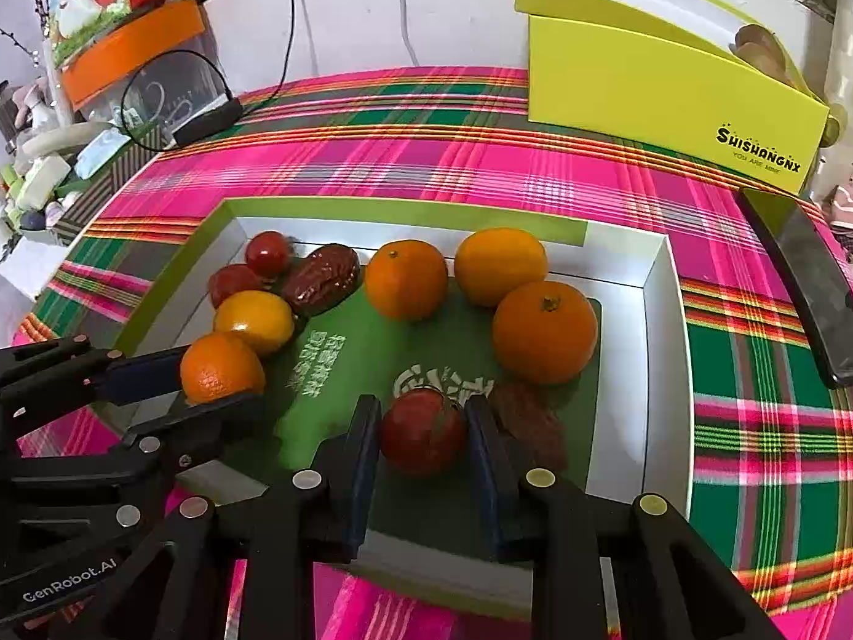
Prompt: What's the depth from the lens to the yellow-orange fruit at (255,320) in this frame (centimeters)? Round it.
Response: about 15cm

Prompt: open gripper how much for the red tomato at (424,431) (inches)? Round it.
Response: about 1in

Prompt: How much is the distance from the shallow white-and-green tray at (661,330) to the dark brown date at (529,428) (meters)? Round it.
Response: about 0.07m

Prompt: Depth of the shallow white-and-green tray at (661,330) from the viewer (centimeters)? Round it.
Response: about 13cm

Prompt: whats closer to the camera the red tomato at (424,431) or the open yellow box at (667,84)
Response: the red tomato

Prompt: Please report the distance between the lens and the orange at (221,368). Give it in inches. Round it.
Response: about 5in

